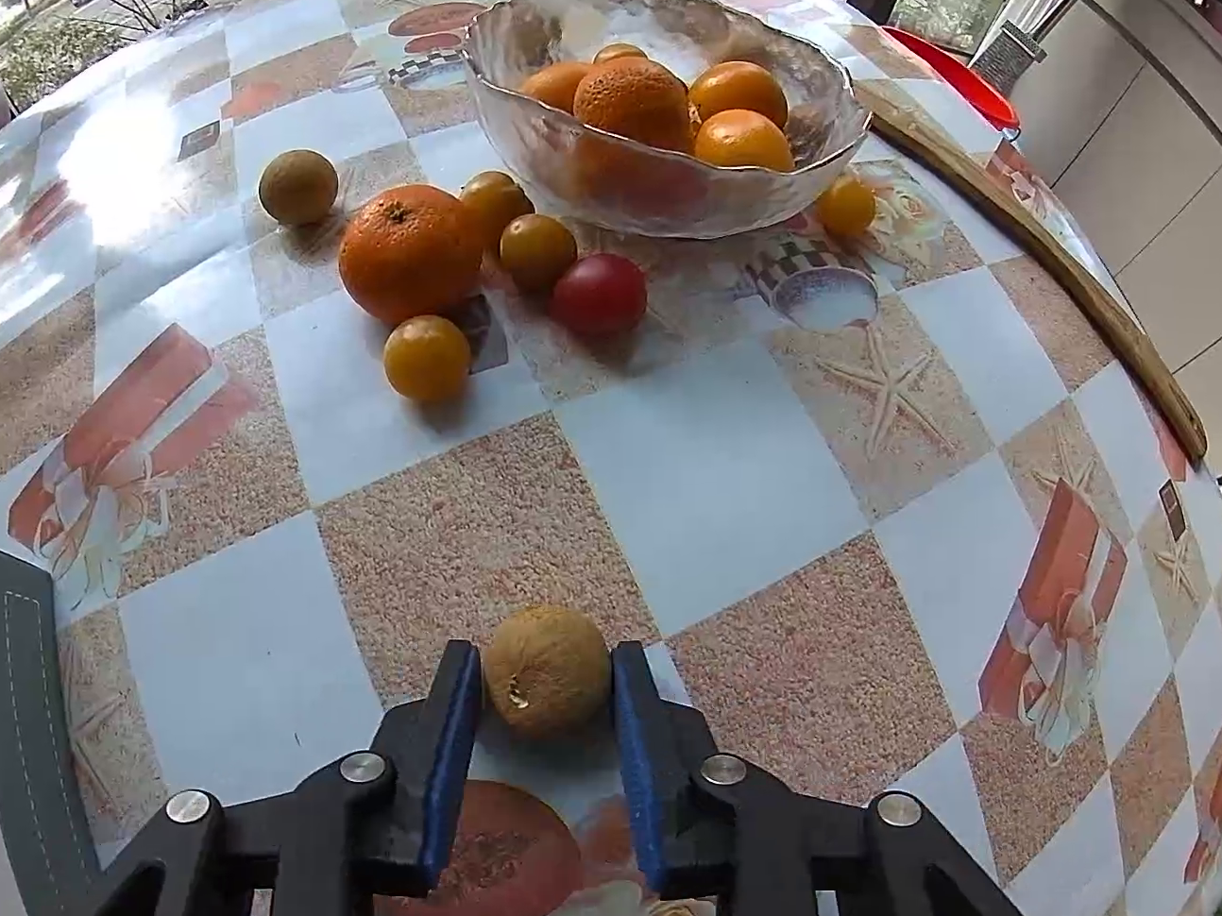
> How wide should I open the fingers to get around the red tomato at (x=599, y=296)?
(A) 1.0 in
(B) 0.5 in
A
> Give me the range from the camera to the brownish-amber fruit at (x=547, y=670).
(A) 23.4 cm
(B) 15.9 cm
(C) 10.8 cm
C
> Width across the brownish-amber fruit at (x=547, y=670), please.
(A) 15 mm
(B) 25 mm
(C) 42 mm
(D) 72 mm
B
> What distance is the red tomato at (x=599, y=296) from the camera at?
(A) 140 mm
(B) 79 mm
A
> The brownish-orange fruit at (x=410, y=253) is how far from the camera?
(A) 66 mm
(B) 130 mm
B
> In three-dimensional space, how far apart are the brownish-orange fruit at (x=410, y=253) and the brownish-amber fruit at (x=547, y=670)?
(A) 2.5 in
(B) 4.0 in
B
